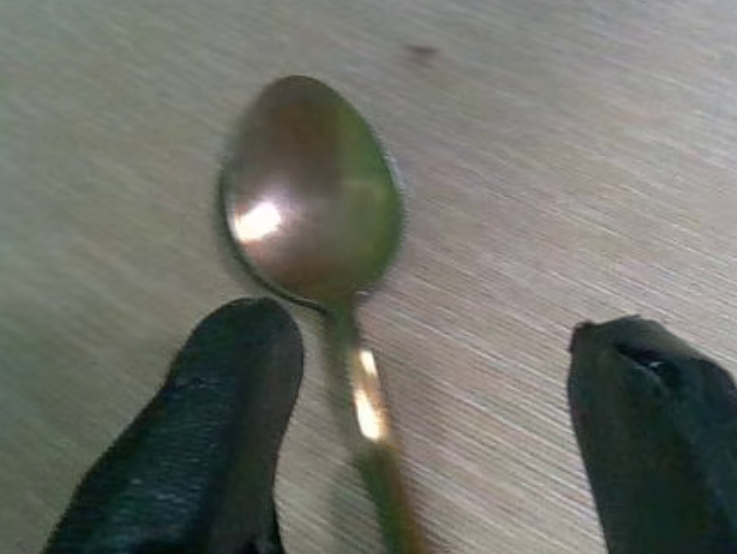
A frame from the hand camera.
depth from camera for the slim brass-coloured metal spoon at 323,235
about 16.3 centimeters
What's the range from the camera to pixel 581,136?
about 18.9 centimeters
I'm trying to figure out if pixel 631,254 or pixel 266,96 is closer to the camera. Which?
pixel 631,254
At what distance from the camera does pixel 69,421 appear?
about 14.8 centimeters
From the slim brass-coloured metal spoon at 323,235, how far is pixel 439,506?
about 6.5 centimeters
Estimate depth: pixel 249,170.
about 17.1 centimeters
